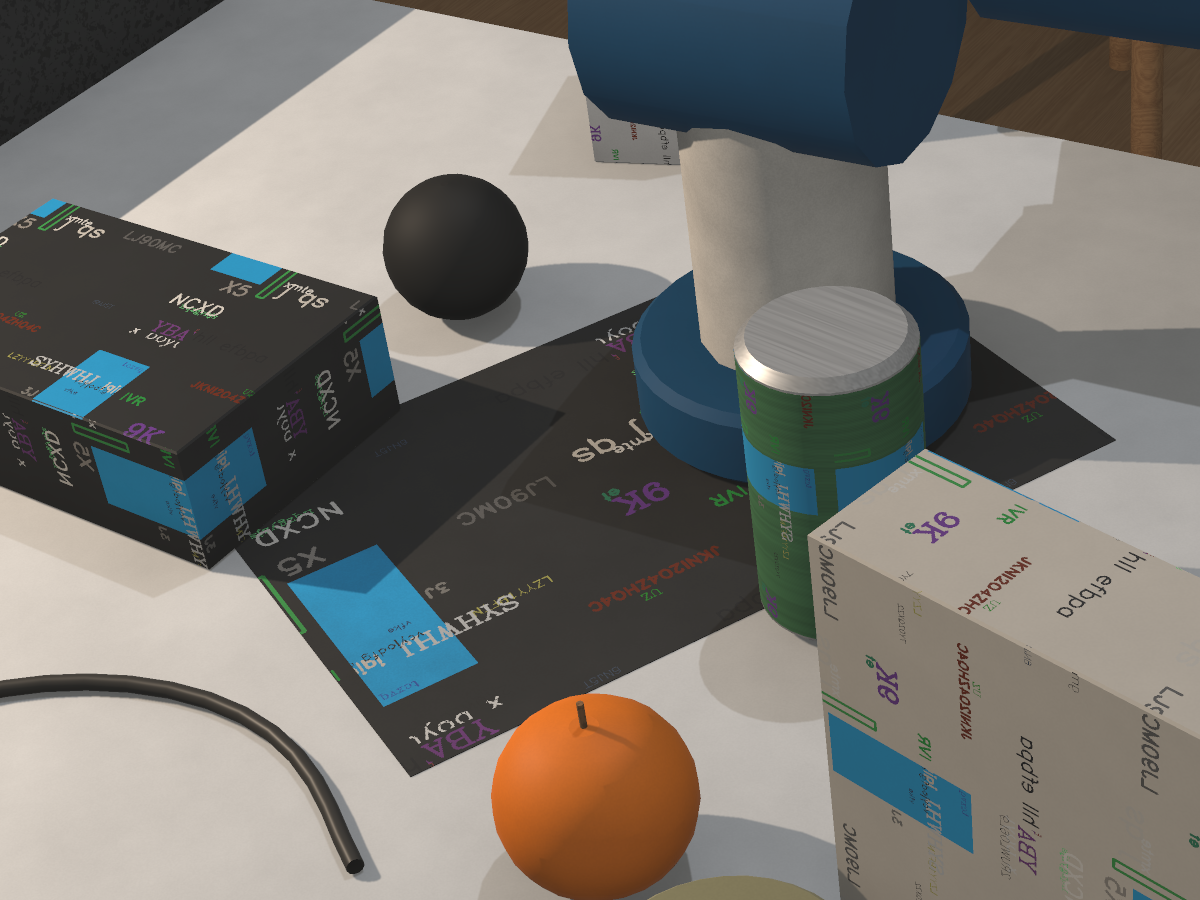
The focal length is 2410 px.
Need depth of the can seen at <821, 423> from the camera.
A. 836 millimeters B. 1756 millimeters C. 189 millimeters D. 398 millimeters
A
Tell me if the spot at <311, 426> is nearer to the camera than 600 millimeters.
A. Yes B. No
B
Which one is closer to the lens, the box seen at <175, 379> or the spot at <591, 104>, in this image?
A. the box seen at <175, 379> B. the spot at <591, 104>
A
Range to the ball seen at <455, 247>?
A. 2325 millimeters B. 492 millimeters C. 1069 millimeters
C
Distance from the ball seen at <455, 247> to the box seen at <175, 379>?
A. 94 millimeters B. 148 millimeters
B
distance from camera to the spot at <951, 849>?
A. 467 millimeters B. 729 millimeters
B
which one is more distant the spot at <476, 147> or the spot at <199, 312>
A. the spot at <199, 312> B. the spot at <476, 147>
B
